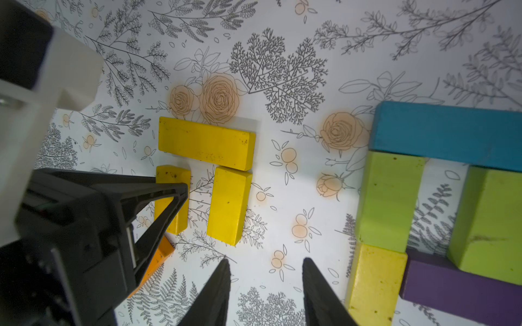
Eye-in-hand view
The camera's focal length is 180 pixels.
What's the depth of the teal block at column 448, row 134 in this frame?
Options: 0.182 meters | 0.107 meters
0.107 meters

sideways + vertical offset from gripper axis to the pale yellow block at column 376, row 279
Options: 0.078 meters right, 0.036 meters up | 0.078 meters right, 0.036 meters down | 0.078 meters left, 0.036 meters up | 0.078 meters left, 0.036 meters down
0.078 meters right, 0.036 meters down

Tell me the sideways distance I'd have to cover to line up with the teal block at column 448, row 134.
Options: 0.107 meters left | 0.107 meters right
0.107 meters right

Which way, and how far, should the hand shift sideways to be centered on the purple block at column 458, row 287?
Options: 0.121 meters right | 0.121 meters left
0.121 meters right

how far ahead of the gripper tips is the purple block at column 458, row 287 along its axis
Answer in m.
0.008 meters

